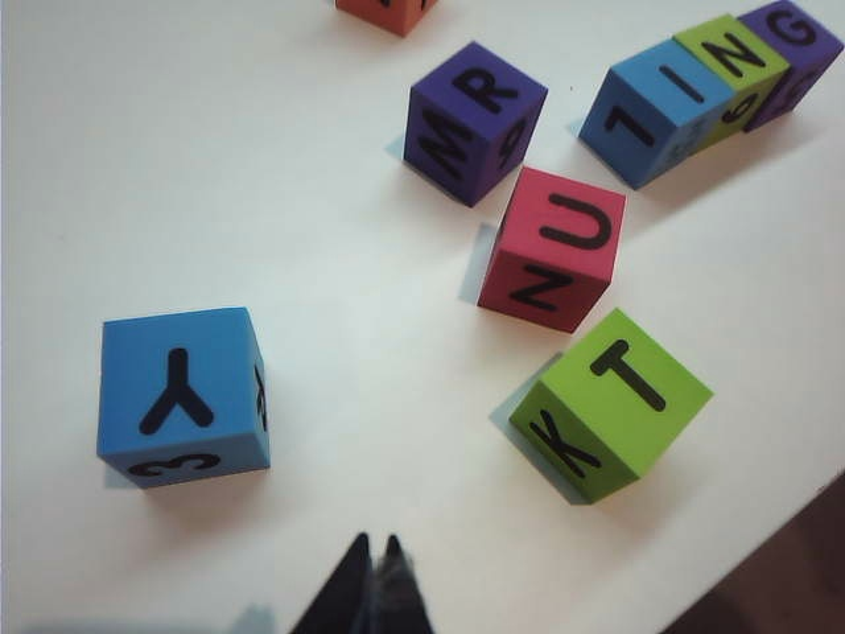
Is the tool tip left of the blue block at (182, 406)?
No.

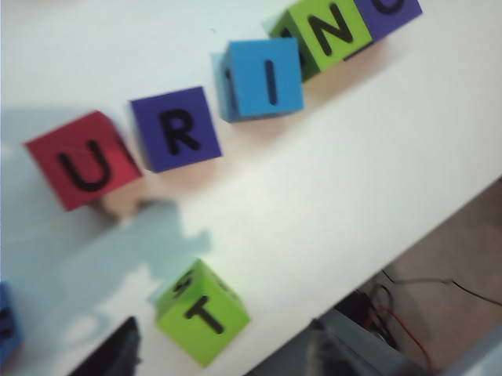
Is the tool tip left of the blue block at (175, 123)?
No.

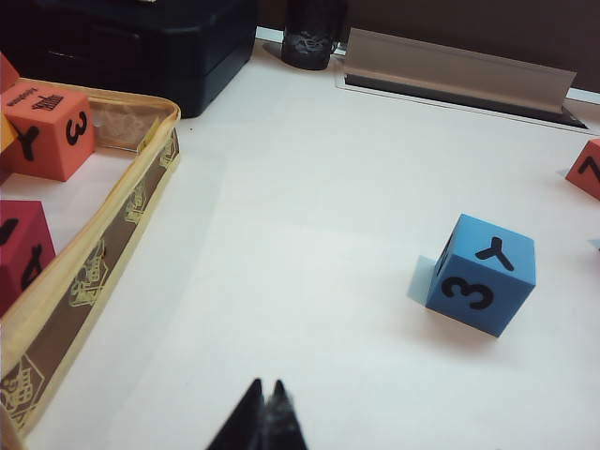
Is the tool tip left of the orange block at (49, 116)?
No.

